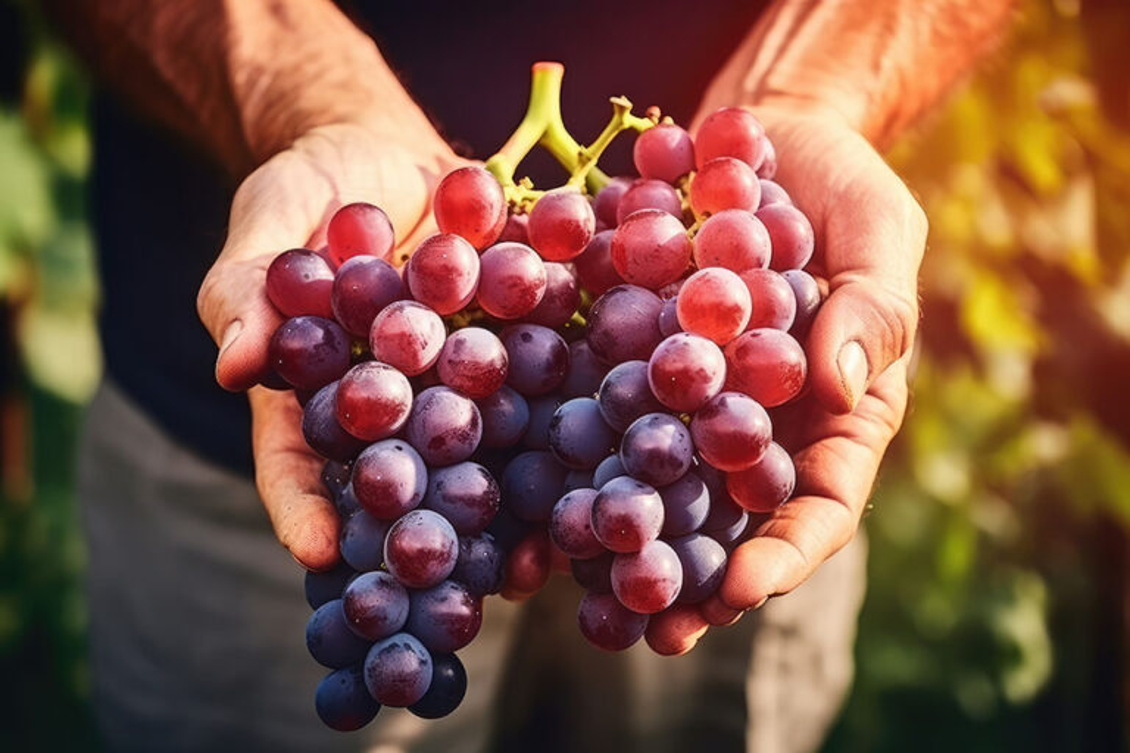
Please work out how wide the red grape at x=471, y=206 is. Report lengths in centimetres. 2.1 cm
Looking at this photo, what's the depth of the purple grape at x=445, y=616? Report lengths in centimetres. 49.7 cm
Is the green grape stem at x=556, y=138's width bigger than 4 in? no
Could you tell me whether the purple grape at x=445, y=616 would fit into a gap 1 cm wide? no
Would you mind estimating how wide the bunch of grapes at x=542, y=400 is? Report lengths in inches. 6.1 in
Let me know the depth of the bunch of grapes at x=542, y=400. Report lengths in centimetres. 52.5 cm
